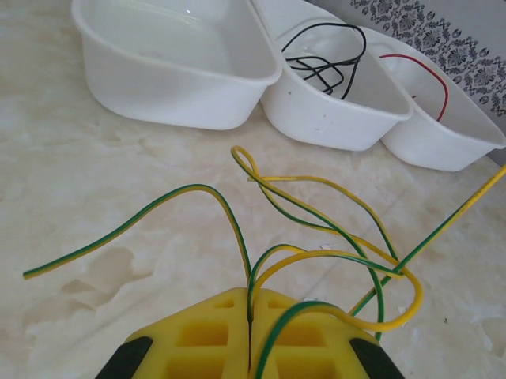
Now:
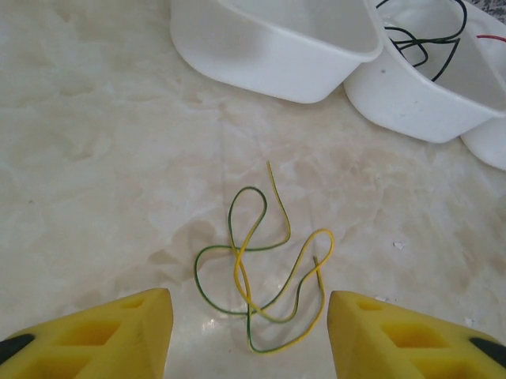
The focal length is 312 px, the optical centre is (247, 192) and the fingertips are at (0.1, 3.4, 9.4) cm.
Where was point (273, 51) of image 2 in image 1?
[178, 87]
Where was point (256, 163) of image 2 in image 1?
[176, 188]
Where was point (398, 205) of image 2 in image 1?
[324, 211]
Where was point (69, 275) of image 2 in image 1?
out of view
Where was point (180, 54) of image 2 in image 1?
[97, 100]
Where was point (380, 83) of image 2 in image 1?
[290, 103]
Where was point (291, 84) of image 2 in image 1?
[204, 114]
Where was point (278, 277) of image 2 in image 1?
[200, 291]
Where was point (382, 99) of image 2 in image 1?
[295, 117]
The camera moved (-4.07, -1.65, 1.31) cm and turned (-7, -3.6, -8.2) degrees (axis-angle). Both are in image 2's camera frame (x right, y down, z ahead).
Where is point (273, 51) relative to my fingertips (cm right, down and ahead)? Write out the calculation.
Match in image 1: (178, 87)
Lens distortion: small
Corrected for the turn = (178, 87) rotated by (7, 3.6, 8.2) degrees = (214, 36)
Shift in x = 214 - 273 = -59 px
Pixels from centre = 214 - 247 = -33 px
Depth = (focal length * move right - pixels from centre * move ahead) / shift = (312 * (-4.07) - (-33) * 1.31) / (-59) = (-1269.84 - (-43.23)) / (-59) = -1226.61 / (-59) = 20.8 cm
Right of the camera = (x - centre x) * depth / focal length = (273 - 247) * 20.8 / 312 = 1.7 cm
Down from the camera = (y - centre y) * depth / focal length = (51 - 192) * 20.8 / 312 = -9.4 cm
From the fingertips = (right, down, depth) - fingertips = (1.7, -9.4, 20.8) - (0.1, 3.4, 9.4) = (1.6, -12.8, 11.4) cm
Between the fingers? no
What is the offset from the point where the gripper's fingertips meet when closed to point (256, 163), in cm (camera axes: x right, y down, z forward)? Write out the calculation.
Match in image 1: (176, 188)
Lens distortion: small
Corrected for the turn = (176, 188) rotated by (7, 3.6, 8.2) degrees = (200, 141)
Shift in x = 200 - 256 = -56 px
Pixels from centre = 200 - 247 = -47 px
Depth = (focal length * move right - pixels from centre * move ahead) / shift = (312 * (-4.07) - (-47) * 1.31) / (-56) = (-1269.84 - (-61.57)) / (-56) = -1208.27 / (-56) = 21.6 cm
Right of the camera = (x - centre x) * depth / focal length = (256 - 247) * 21.6 / 312 = 0.6 cm
Down from the camera = (y - centre y) * depth / focal length = (163 - 192) * 21.6 / 312 = -2.0 cm
From the fingertips = (right, down, depth) - fingertips = (0.6, -2.0, 21.6) - (0.1, 3.4, 9.4) = (0.5, -5.4, 12.2) cm
Between the fingers? no
